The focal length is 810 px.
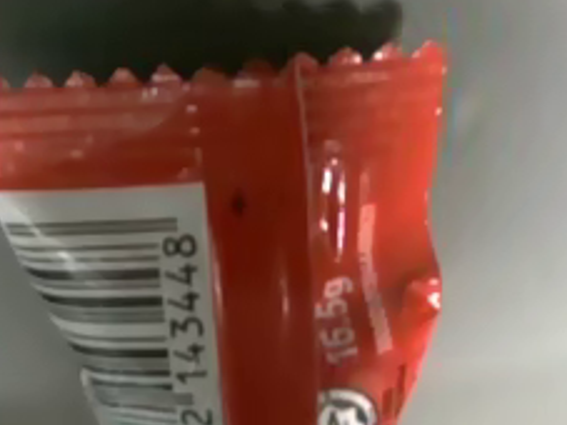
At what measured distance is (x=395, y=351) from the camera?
6.8cm

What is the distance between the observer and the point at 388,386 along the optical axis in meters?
0.068

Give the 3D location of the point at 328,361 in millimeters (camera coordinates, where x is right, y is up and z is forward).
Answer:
(4, -13, 68)

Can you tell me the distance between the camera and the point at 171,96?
5.7cm

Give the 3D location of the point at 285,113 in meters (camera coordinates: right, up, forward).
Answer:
(0.000, 0.007, 0.058)

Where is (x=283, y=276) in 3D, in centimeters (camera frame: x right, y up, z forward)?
(0.0, -0.5, 6.6)

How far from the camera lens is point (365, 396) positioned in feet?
0.222

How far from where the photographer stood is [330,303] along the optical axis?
0.219 ft

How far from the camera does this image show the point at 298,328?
0.067m

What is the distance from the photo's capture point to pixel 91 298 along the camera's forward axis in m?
0.068

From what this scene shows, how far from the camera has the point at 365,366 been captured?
67mm

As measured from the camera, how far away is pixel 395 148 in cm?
6.2
